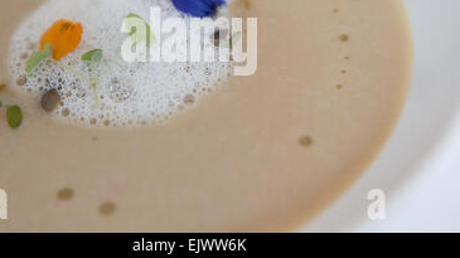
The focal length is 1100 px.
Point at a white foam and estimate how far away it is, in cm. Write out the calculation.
Location: (114, 72)
Edges: (10, 39), (230, 67)
Size in pixels = sqrt((230 - 10)^2 + (67 - 39)^2) = 222 px
True size: about 5.1 cm
Depth = focal length * true size / size in pixels = 1100 * 5.1 / 222 = 25.3 cm
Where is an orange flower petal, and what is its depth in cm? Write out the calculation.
Location: (62, 37)
Edges: (39, 48), (81, 25)
Size in pixels = sqrt((81 - 39)^2 + (48 - 25)^2) = 48 px
True size: about 1.1 cm
Depth = focal length * true size / size in pixels = 1100 * 1.1 / 48 = 25.2 cm
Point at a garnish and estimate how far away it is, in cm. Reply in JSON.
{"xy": [194, 0], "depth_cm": 26.7}
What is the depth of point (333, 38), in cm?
25.8
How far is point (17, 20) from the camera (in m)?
0.271
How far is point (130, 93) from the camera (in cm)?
25.1
